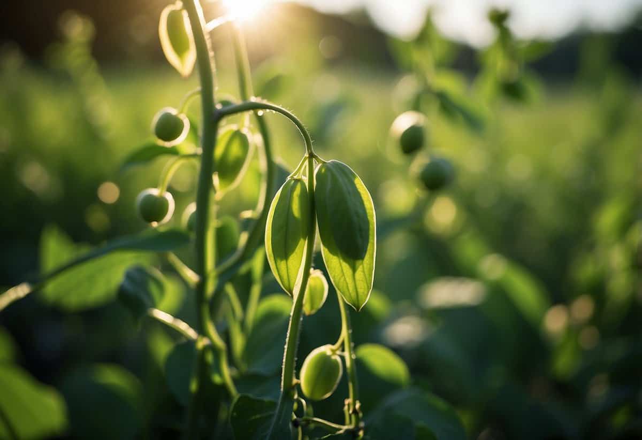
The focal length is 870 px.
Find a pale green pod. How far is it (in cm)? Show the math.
Pixel: (288, 232)
Endpoints: (283, 288), (292, 178)
Span in the image = sqrt((292 - 283)**2 + (288 - 178)**2) = 110 px
Actual span ~ 3.6 cm
Distance from the camera = focal length * actual span / span in the image = 870 * 3.6 / 110 = 28.5 cm
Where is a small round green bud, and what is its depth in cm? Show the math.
Pixel: (321, 372)
Endpoints: (312, 400), (329, 345)
Span in the image = sqrt((329 - 312)**2 + (400 - 345)**2) = 58 px
Actual span ~ 2.0 cm
Distance from the camera = focal length * actual span / span in the image = 870 * 2.0 / 58 = 30.0 cm
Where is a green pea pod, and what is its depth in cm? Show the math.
Pixel: (345, 231)
Endpoints: (334, 160), (359, 309)
Span in the image = sqrt((359 - 334)**2 + (309 - 160)**2) = 151 px
Actual span ~ 4.8 cm
Distance from the camera = focal length * actual span / span in the image = 870 * 4.8 / 151 = 27.7 cm
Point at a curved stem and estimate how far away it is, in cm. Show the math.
Pixel: (349, 364)
Endpoints: (337, 292), (356, 426)
Span in the image = sqrt((356 - 337)**2 + (426 - 292)**2) = 135 px
Actual span ~ 4.8 cm
Distance from the camera = focal length * actual span / span in the image = 870 * 4.8 / 135 = 30.9 cm
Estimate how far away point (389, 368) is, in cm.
42.1
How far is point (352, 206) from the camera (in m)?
0.274
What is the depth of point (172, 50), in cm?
32.9
